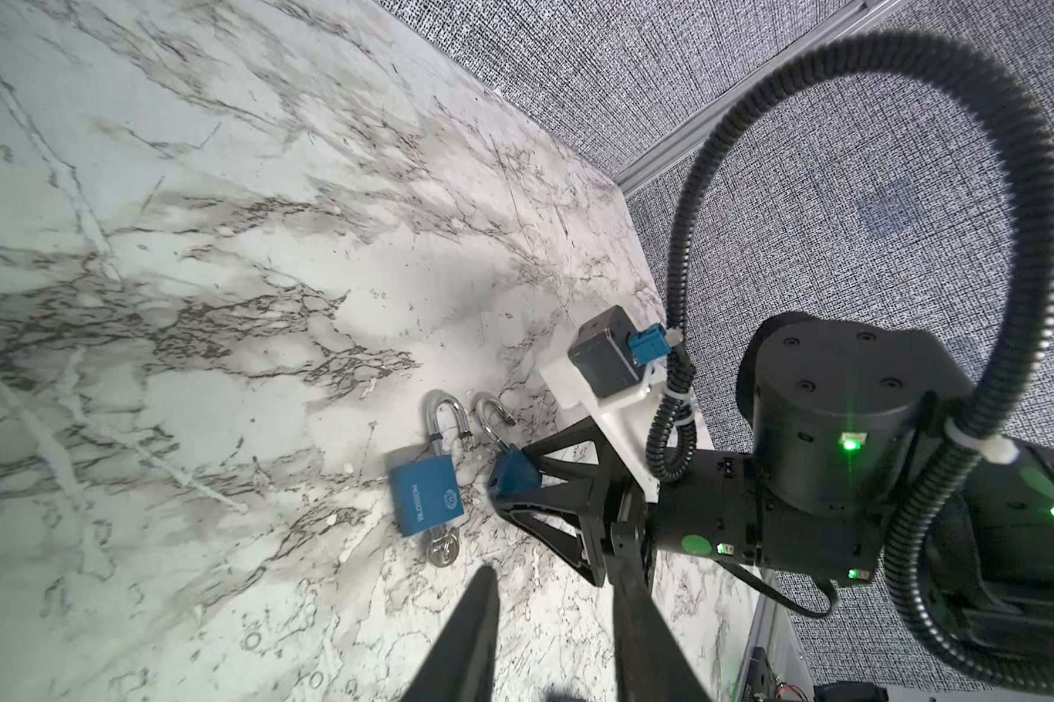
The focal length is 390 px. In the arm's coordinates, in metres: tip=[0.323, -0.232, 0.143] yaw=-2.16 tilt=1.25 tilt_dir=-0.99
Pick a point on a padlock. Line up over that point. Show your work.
Padlock: pixel (425, 485)
Going straight down, the gripper lands at: (550, 588)
Gap right in the image ~ 0.038 m, ignoring height (the point only appears left of the landing spot because of the viewpoint)
Gap up in the image ~ 0.058 m
Image right, in the arm's axes = (cos(yaw), sin(yaw)) = (cos(-2.16), sin(-2.16)) = (-0.556, -0.831)
Image up, in the arm's axes = (-sin(yaw), cos(yaw)) = (0.831, -0.556)
Move = gap right * image right + gap up * image up = 0.038 * (-0.556, -0.831) + 0.058 * (0.831, -0.556) = (0.027, -0.064) m
Goal = tip + move = (0.323, -0.232) + (0.027, -0.064) = (0.350, -0.296) m
Distance to move = sqrt(0.027**2 + (-0.064)**2) = 0.069 m
Lined up already (within 0.02 m)? 0.069 >= 0.02, so no
